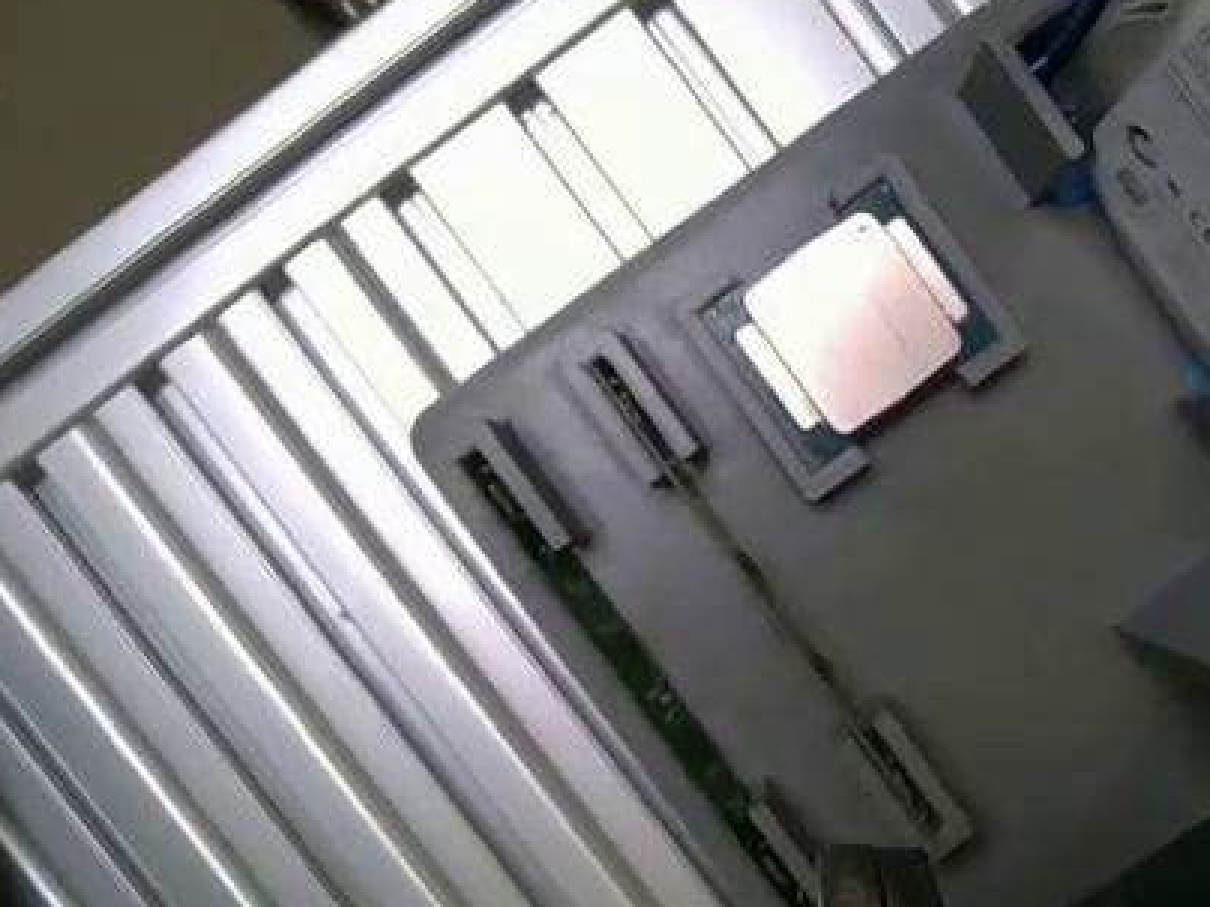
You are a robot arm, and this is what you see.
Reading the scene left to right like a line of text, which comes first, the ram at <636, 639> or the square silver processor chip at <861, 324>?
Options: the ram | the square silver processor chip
the ram
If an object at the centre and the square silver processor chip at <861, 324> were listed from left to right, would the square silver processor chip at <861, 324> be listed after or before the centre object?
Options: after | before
after
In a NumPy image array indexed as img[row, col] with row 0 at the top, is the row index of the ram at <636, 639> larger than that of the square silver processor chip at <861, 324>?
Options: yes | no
yes
